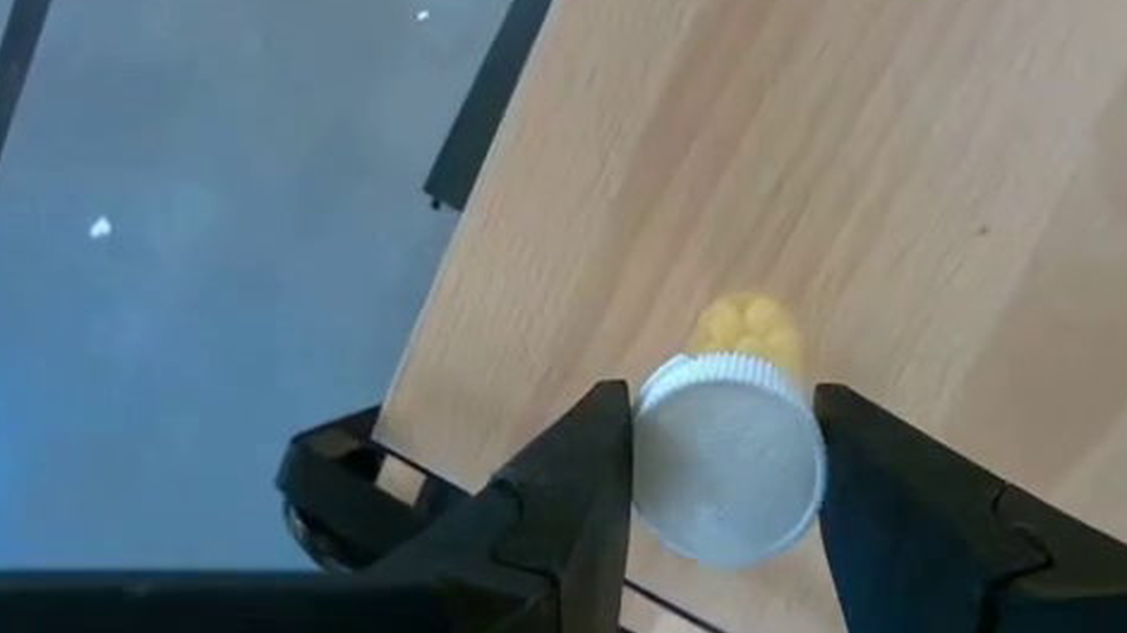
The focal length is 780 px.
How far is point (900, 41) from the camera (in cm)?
15.9
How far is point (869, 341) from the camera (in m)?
0.164
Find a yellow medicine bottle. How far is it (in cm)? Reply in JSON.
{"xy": [746, 329], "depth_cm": 16.3}
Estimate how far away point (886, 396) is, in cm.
16.4
